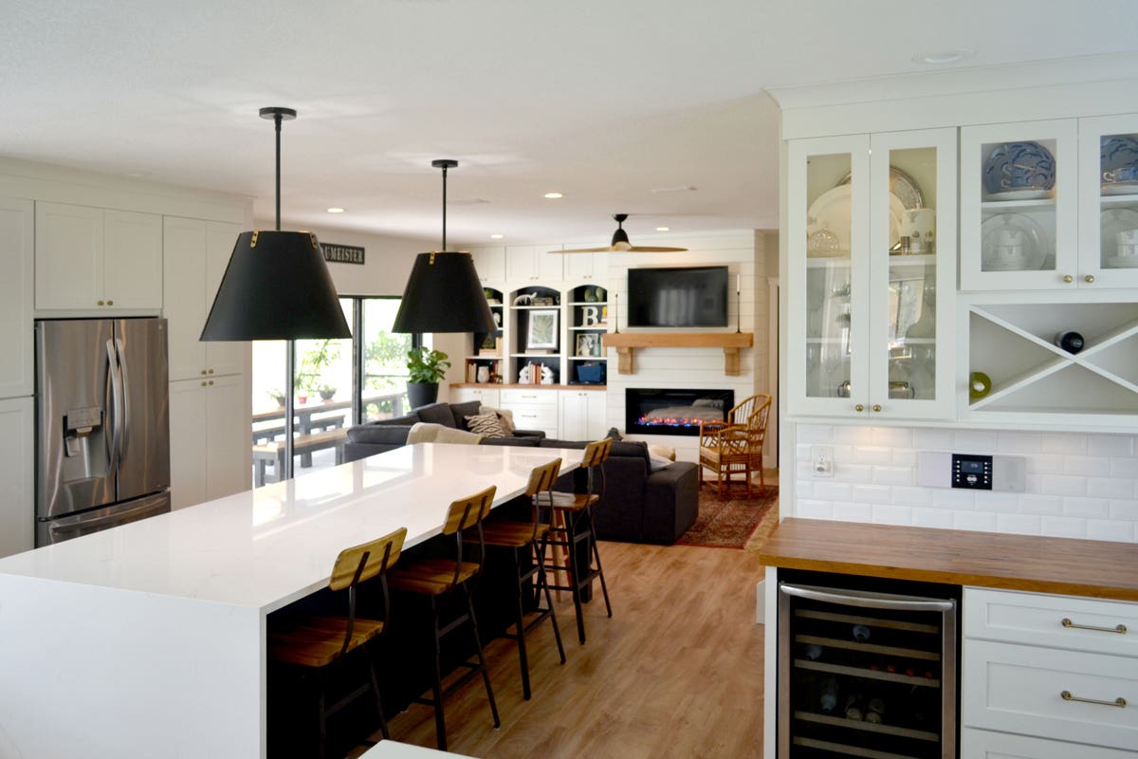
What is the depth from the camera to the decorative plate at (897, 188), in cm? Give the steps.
Edge pixels: (840, 177), (925, 206)
Actual size across the line of sight ≈ 32.5 cm
Size in pixels = √((925 - 840)² + (206 - 177)²) = 90 px
Focal length ≈ 880 px
Depth = focal length × actual size / size in pixels = 880 × 32.5 / 90 = 317.8 cm
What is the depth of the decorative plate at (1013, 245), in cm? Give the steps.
Edge pixels: (981, 242), (1045, 242)
Actual size across the line of sight ≈ 22.7 cm
Size in pixels = 1045 - 981 = 64 px
Depth = focal length × actual size / size in pixels = 880 × 22.7 / 64 = 312.1 cm
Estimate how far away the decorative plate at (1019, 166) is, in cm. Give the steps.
Edge pixels: (981, 170), (1056, 170)
Actual size across the line of sight ≈ 26.0 cm
Size in pixels = 1056 - 981 = 75 px
Depth = focal length × actual size / size in pixels = 880 × 26.0 / 75 = 305.1 cm
